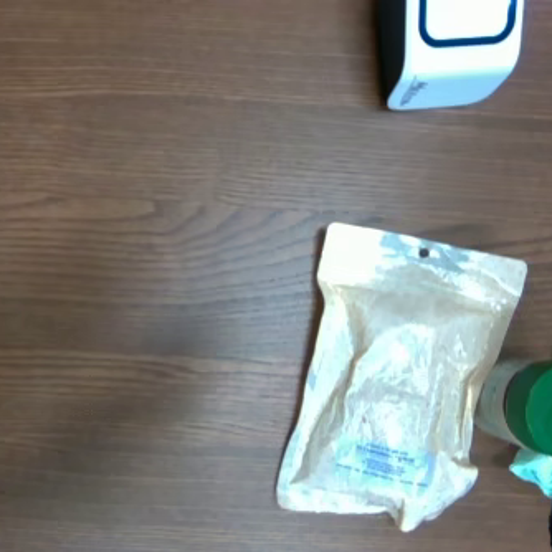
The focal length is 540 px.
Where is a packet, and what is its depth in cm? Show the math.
Position in the image: (420, 296)
Edge pixels: (368, 513), (428, 242)
Span in pixels = √((428 − 368)² + (513 − 242)²) = 278 px
Real span ≈ 21.9 cm
Distance from the camera = focal length × real span / span in pixels = 540 × 21.9 / 278 = 42.5 cm
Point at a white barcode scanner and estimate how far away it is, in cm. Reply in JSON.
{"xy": [450, 40], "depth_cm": 38.5}
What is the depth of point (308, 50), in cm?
44.5
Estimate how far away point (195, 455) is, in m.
0.426
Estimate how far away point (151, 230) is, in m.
0.431
